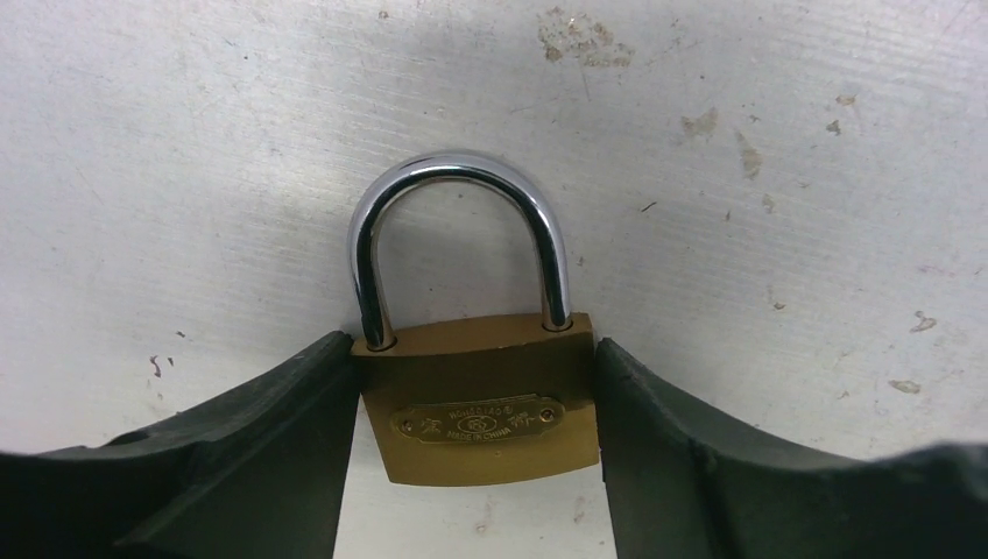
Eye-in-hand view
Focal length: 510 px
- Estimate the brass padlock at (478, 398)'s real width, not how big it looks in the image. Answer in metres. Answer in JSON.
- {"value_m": 0.062}
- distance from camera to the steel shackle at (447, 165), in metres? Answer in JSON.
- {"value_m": 0.125}
